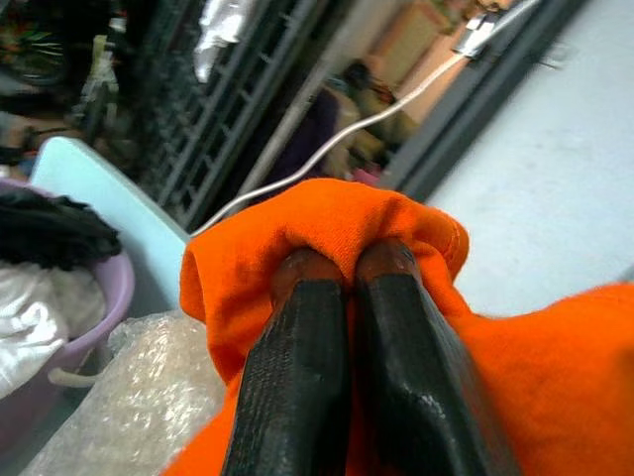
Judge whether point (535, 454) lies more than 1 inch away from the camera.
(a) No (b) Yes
b
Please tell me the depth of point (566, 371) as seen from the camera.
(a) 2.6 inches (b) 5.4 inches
a
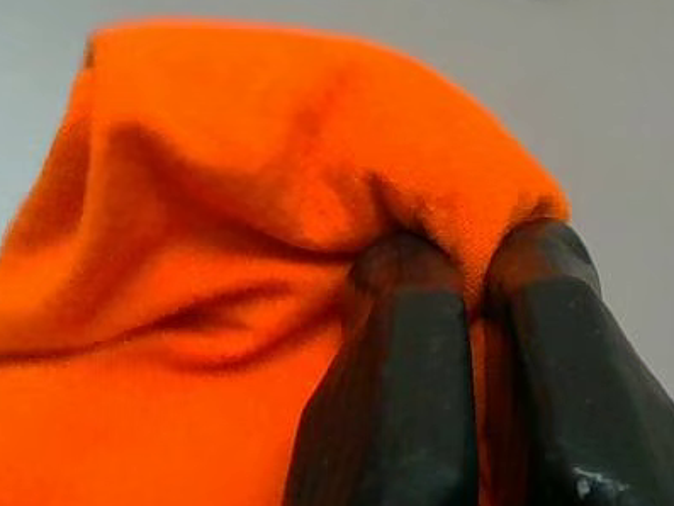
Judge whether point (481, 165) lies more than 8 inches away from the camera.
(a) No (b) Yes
a
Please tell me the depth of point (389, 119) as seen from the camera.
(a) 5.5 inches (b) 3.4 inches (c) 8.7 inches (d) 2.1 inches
b
